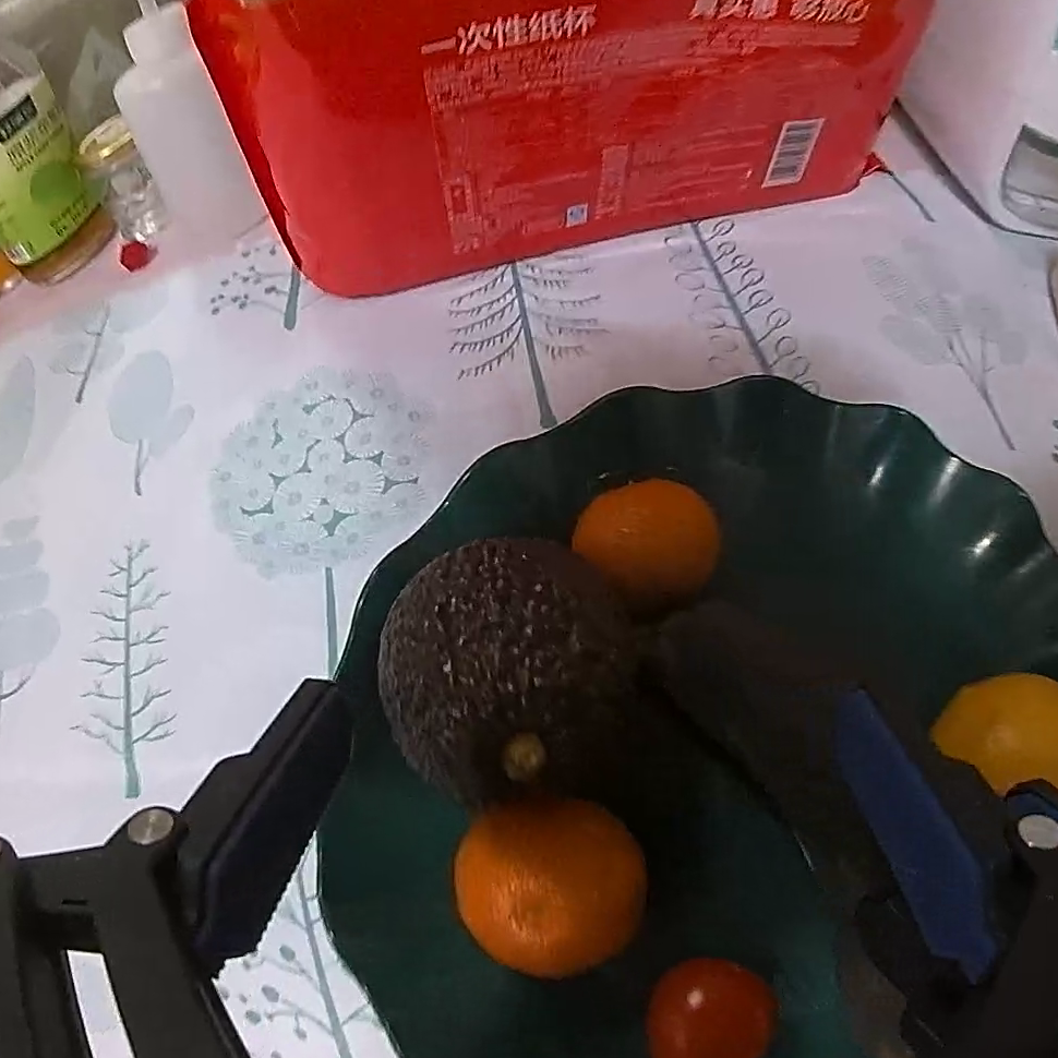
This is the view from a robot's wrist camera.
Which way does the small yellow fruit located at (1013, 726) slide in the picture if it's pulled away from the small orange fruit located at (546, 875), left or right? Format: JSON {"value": "right"}
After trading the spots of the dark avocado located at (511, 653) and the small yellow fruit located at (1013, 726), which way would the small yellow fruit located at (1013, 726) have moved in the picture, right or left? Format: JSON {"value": "left"}
